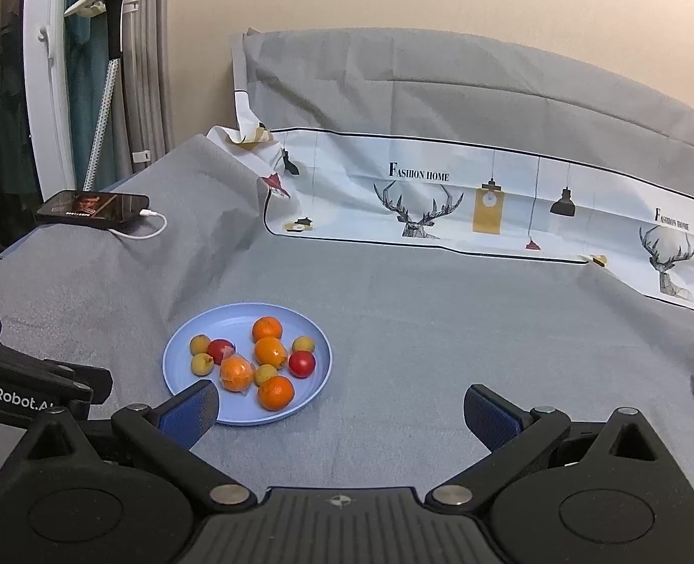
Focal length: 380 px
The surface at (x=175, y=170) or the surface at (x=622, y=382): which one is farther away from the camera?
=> the surface at (x=175, y=170)
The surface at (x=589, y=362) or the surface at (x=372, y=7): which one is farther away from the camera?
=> the surface at (x=372, y=7)
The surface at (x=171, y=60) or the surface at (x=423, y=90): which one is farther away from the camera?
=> the surface at (x=171, y=60)
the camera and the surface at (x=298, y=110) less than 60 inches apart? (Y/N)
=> Y
